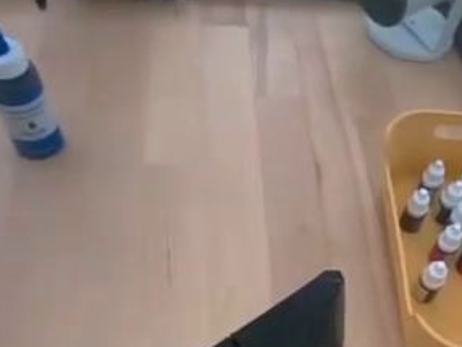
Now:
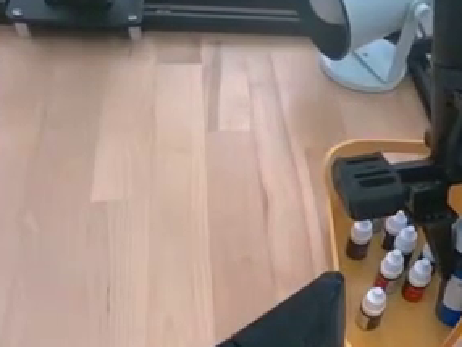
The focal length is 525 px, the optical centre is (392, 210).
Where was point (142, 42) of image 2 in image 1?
[186, 2]
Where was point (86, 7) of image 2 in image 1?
out of view
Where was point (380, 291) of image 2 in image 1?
[441, 264]
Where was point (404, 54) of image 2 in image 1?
[455, 22]
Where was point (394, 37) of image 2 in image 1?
[446, 5]
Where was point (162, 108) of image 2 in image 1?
[210, 71]
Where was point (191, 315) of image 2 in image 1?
[250, 283]
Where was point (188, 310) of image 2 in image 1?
[247, 278]
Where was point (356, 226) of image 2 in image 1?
[414, 199]
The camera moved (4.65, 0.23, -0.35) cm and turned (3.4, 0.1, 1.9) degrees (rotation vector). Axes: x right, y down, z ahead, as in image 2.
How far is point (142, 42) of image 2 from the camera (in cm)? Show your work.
In image 1: (186, 2)
Lens distortion: small
With the camera's turn undone = (186, 2) rotated by (-3.4, -0.1, -1.9) degrees = (183, 44)
Shift in x = 183 - 142 = 41 px
Pixels from centre = 183 - 392 = -209 px
Depth = (focal length * move right - pixels from centre * move ahead) / shift = (525 * 4.65 - (-209) * (-0.35)) / 41 = (2441.25 - 73.15) / 41 = 2368.1 / 41 = 57.8 cm
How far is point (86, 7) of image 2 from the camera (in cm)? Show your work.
In image 1: out of view, so can't triangulate
Depth by eye: about 55.0 cm
